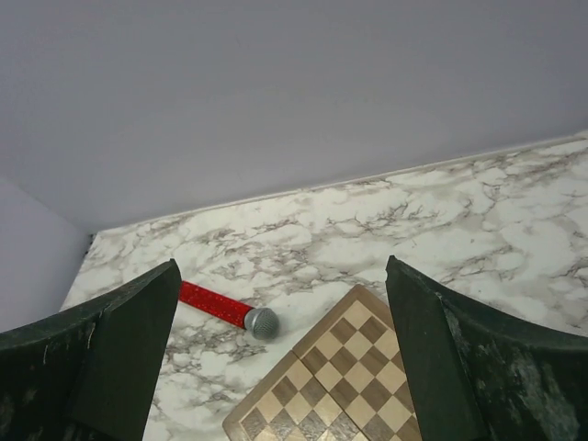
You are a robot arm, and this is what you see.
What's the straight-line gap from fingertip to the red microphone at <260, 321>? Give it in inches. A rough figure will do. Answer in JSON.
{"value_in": 17}

